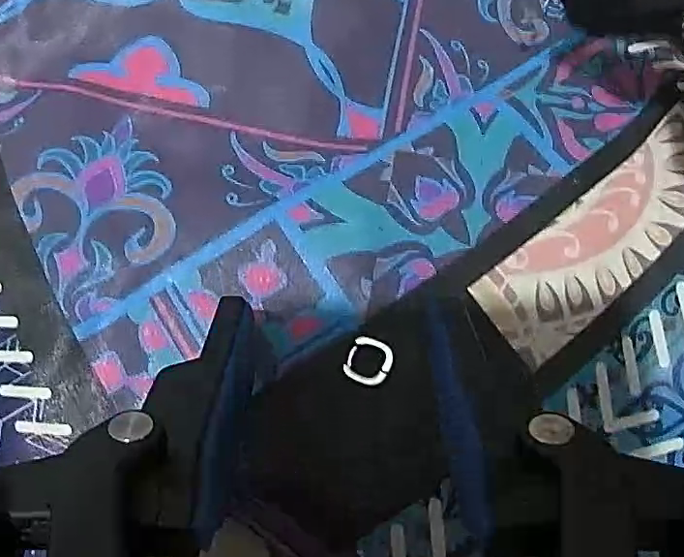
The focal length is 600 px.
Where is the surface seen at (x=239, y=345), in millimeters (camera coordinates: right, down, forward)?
(-19, 13, 110)

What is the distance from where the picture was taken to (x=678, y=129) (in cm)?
14.8

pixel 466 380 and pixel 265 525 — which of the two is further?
pixel 265 525

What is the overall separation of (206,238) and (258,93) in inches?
1.70

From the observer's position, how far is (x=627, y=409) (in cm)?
13.1

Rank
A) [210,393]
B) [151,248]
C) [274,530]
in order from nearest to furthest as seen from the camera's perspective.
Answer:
[210,393] < [274,530] < [151,248]

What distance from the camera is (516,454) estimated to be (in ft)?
0.26

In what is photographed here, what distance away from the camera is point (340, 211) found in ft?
0.48

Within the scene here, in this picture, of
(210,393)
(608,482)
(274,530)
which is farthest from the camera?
(274,530)

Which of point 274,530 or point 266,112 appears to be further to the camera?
point 266,112

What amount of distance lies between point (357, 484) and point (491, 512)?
0.203ft

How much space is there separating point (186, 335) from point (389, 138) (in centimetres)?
7.3

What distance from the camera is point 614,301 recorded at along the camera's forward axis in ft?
0.46

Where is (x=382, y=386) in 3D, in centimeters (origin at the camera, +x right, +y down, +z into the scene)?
(0.9, 2.5, 13.4)

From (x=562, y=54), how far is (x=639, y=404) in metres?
0.10

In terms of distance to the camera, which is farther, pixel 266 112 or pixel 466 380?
pixel 266 112

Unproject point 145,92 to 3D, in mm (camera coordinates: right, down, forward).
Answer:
(-54, -49, 151)

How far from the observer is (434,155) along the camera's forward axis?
0.501ft

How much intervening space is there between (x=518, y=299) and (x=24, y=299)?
0.404 ft

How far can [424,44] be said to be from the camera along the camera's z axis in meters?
0.16

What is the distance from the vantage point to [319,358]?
13.6 cm

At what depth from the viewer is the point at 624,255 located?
5.58 inches

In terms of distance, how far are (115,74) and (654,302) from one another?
0.16 metres
